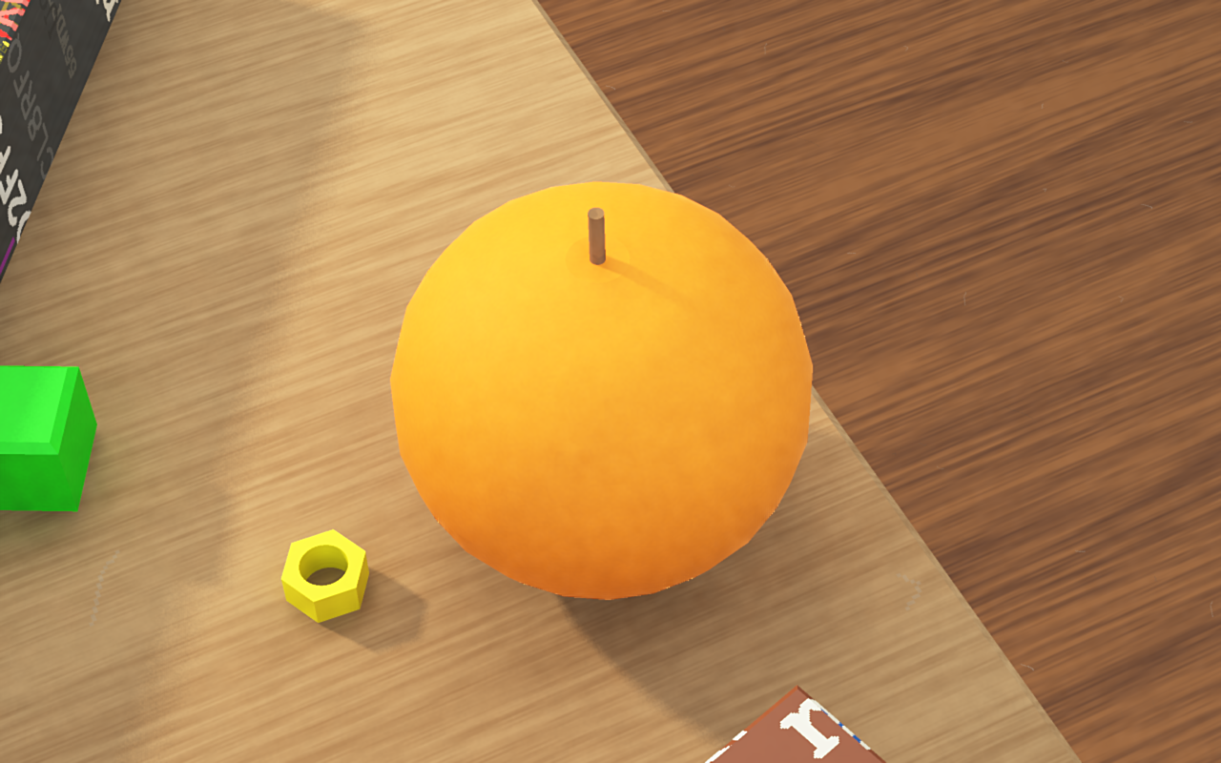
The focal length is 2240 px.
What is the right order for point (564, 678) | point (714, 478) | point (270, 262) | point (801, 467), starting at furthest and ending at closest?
1. point (270, 262)
2. point (801, 467)
3. point (564, 678)
4. point (714, 478)

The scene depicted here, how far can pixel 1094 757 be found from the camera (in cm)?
112.4

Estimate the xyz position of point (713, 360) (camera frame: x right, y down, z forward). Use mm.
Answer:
(16, -3, 339)

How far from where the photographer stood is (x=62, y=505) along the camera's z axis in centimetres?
39.0

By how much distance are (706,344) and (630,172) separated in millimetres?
111

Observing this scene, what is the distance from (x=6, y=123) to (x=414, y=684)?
138 mm

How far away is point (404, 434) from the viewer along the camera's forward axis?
0.36m

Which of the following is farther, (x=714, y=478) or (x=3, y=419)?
(x=3, y=419)

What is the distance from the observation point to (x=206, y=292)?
42.6 centimetres

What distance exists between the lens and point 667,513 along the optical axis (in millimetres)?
341

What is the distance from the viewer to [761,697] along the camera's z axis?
0.37m

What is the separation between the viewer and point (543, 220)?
1.151ft

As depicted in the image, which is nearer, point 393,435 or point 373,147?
point 393,435

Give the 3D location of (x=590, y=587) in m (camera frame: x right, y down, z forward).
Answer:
(-0.003, 0.033, 0.355)

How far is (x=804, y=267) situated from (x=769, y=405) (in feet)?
3.27

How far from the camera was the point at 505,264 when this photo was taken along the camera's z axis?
34.6cm
